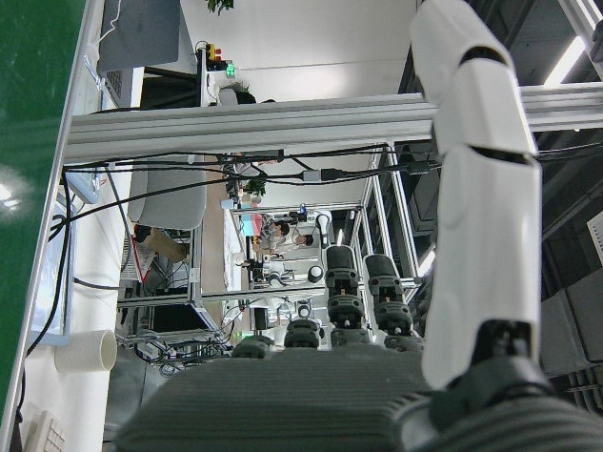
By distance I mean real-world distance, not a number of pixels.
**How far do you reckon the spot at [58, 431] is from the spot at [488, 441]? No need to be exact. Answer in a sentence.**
I get 957 millimeters.

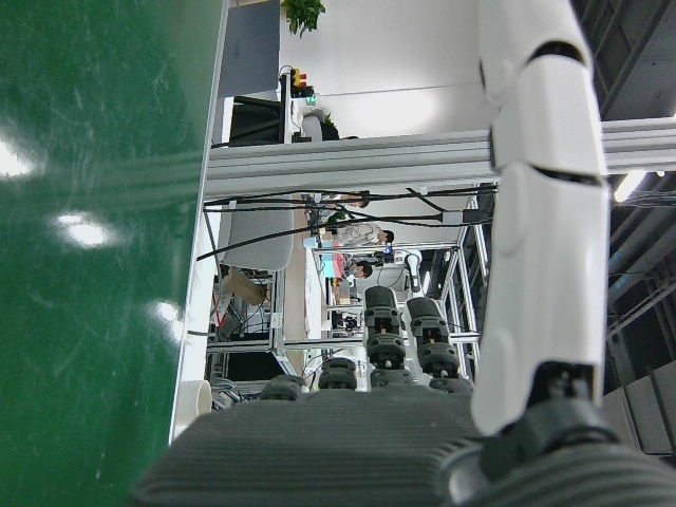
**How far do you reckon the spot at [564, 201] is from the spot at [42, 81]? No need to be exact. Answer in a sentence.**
I get 207 millimeters.

